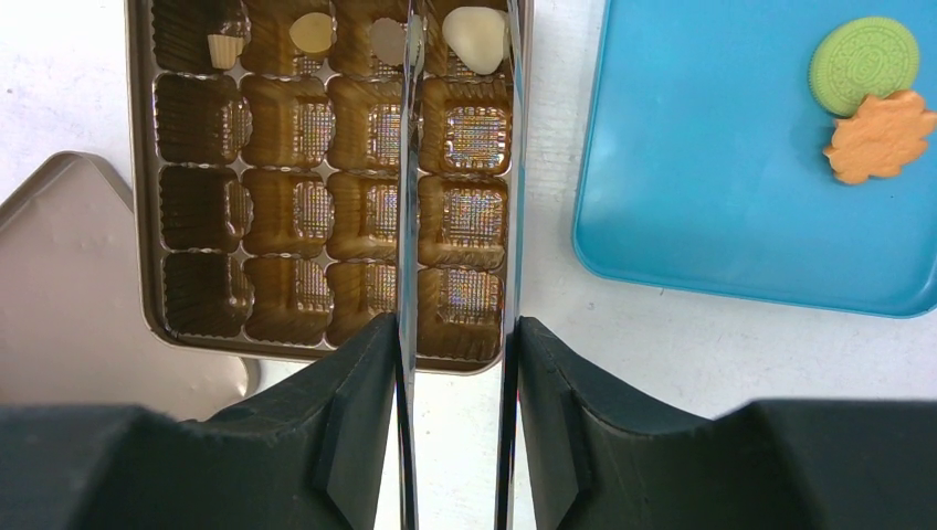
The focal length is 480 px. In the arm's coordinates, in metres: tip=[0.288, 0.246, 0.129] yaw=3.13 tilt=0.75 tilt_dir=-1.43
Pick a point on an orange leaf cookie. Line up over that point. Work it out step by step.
Orange leaf cookie: pixel (883, 137)
Going straight down, the gripper lands at: (487, 270)
Gap right in the picture ≈ 0.182 m
Gap up in the picture ≈ 0.068 m
Picture right, in the arm's axes = (cos(yaw), sin(yaw)) = (cos(3.13), sin(3.13)) = (-1.000, 0.012)
Picture up, in the arm's axes = (-sin(yaw), cos(yaw)) = (-0.012, -1.000)
Move = gap right × picture right + gap up × picture up = 0.182 × (-1.000, 0.012) + 0.068 × (-0.012, -1.000) = (-0.183, -0.066) m
Goal = tip + move = (0.288, 0.246) + (-0.183, -0.066) = (0.105, 0.180) m
Length of the move = √((-0.183)² + (-0.066)²) = 0.195 m
Lined up already (within 0.02 m)? 0.195 ≥ 0.02, so no
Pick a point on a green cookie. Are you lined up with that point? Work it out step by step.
Green cookie: pixel (864, 64)
Going straight down, the gripper lands at: (487, 270)
Gap right in the picture ≈ 0.176 m
Gap up in the picture ≈ 0.102 m
Picture right, in the arm's axes = (cos(yaw), sin(yaw)) = (cos(3.13), sin(3.13)) = (-1.000, 0.012)
Picture up, in the arm's axes = (-sin(yaw), cos(yaw)) = (-0.012, -1.000)
Move = gap right × picture right + gap up × picture up = 0.176 × (-1.000, 0.012) + 0.102 × (-0.012, -1.000) = (-0.177, -0.100) m
Goal = tip + move = (0.288, 0.246) + (-0.177, -0.100) = (0.111, 0.146) m
Length of the move = √((-0.177)² + (-0.100)²) = 0.203 m
Lined up (within 0.02 m)? 0.203 ≥ 0.02, so no
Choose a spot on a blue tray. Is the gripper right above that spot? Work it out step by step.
Blue tray: pixel (708, 167)
Going straight down, the gripper lands at: (487, 270)
Gap right in the picture ≈ 0.113 m
Gap up in the picture ≈ 0.055 m
Picture right, in the arm's axes = (cos(yaw), sin(yaw)) = (cos(3.13), sin(3.13)) = (-1.000, 0.012)
Picture up, in the arm's axes = (-sin(yaw), cos(yaw)) = (-0.012, -1.000)
Move = gap right × picture right + gap up × picture up = 0.113 × (-1.000, 0.012) + 0.055 × (-0.012, -1.000) = (-0.114, -0.054) m
Goal = tip + move = (0.288, 0.246) + (-0.114, -0.054) = (0.174, 0.192) m
Length of the move = √((-0.114)² + (-0.054)²) = 0.126 m
Lined up (within 0.02 m)? 0.126 ≥ 0.02, so no
